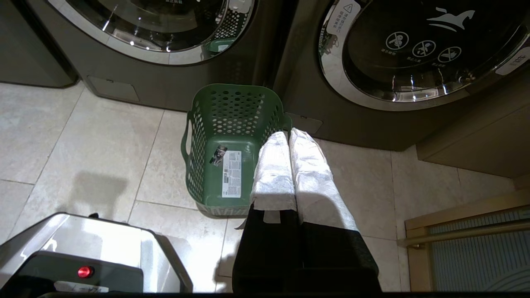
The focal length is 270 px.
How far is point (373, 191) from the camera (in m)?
1.114
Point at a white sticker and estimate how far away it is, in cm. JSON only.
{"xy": [232, 155], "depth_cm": 108.2}
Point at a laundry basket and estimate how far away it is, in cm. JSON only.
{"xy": [236, 116], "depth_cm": 98.4}
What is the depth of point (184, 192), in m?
0.989
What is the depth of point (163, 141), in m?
1.057
